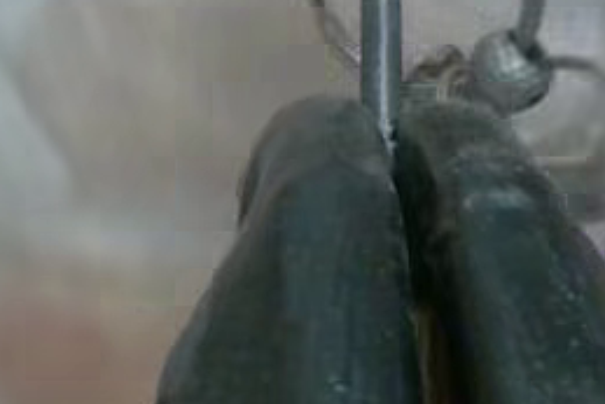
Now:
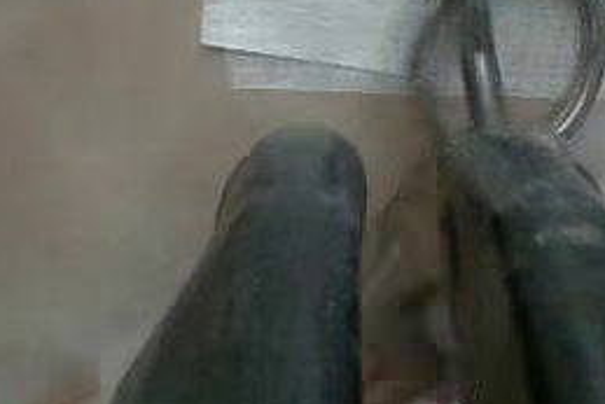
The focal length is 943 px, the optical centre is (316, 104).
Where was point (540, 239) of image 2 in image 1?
on the gripper
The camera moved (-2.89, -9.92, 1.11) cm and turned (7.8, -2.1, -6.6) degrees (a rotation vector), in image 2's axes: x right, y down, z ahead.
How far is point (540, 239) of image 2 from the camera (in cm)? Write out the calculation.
Match in image 1: it moves with the camera, so can't triangulate
Estimated depth ≈ 7.3 cm
